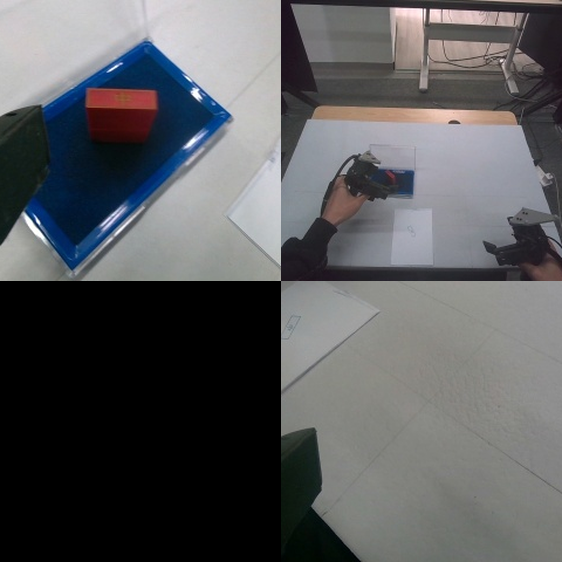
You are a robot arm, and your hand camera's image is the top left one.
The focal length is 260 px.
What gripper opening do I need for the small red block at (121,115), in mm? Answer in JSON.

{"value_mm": 34}

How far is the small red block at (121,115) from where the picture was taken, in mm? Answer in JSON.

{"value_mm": 124}

